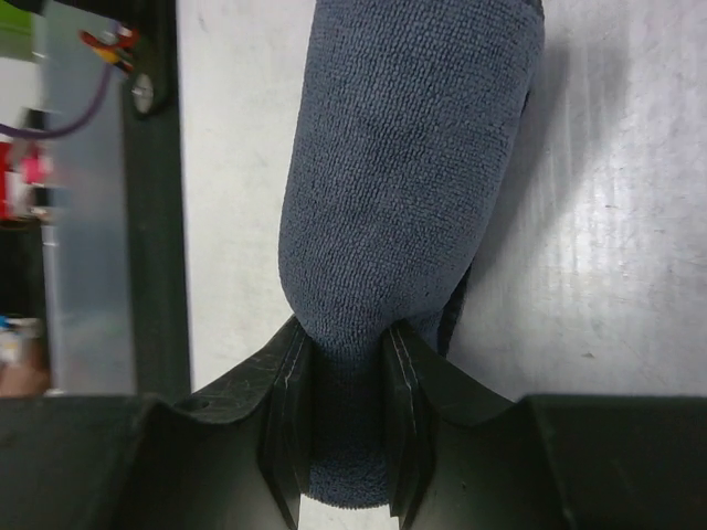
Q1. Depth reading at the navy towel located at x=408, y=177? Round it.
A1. 4 inches

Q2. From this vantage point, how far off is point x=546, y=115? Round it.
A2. 5 inches

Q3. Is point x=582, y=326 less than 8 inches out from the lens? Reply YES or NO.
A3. YES

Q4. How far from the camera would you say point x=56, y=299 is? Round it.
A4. 27 inches

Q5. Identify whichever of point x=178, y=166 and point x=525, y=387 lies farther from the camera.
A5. point x=178, y=166

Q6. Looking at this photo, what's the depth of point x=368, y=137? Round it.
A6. 4 inches

